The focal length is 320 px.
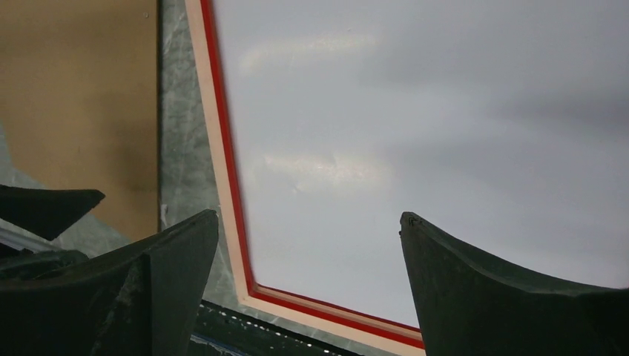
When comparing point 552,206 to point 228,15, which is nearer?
point 552,206

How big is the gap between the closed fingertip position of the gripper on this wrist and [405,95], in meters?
0.124

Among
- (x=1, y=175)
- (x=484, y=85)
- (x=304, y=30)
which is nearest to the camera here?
(x=484, y=85)

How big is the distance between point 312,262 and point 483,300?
0.822ft

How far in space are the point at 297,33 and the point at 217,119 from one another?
3.93 inches

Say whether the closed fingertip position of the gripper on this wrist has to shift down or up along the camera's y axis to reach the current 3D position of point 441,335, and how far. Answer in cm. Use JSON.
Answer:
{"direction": "down", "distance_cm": 3.0}

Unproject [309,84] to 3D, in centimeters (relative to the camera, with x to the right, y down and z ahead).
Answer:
(-0.8, -7.2, 25.0)

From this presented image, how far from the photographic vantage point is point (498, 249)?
235mm

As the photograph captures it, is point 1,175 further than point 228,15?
Yes

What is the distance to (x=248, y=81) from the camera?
27.2cm

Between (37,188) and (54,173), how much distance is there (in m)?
0.073

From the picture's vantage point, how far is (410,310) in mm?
286

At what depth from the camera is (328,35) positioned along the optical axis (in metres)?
0.230

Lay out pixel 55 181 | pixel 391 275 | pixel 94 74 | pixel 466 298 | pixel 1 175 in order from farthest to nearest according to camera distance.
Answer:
1. pixel 1 175
2. pixel 55 181
3. pixel 94 74
4. pixel 391 275
5. pixel 466 298

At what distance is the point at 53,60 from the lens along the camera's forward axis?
369mm

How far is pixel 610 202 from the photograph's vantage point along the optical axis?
0.196 m

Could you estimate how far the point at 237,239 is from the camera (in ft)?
1.056

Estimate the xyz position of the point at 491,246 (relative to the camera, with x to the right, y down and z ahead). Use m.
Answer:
(0.126, 0.052, 0.236)

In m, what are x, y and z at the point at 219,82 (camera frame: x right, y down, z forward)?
(-0.086, -0.080, 0.273)

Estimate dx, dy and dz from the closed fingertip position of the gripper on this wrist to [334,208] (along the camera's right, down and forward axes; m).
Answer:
(0.018, 0.009, 0.133)

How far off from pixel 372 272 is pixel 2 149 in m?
0.602

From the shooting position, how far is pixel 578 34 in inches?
6.88

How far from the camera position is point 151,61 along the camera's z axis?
0.305m

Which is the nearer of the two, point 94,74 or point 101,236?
point 94,74

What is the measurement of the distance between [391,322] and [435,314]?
215 millimetres

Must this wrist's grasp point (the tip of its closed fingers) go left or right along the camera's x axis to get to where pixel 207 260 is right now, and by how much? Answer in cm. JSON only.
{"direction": "left", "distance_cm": 4.1}

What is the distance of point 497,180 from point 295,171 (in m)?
0.158
